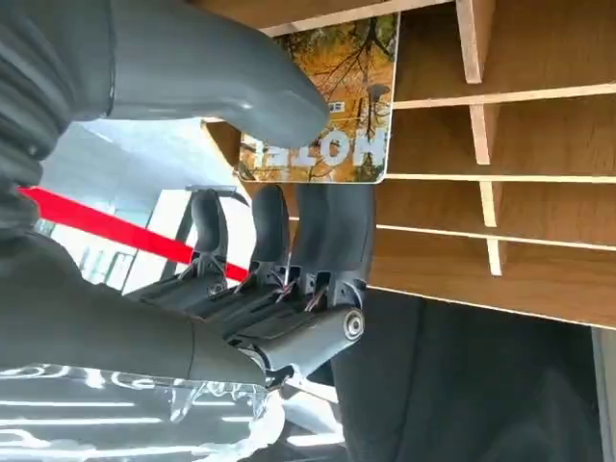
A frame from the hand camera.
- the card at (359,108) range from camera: 127 millimeters
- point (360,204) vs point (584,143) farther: point (360,204)
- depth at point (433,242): 181 millimeters
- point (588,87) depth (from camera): 92 millimeters
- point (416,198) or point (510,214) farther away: point (416,198)
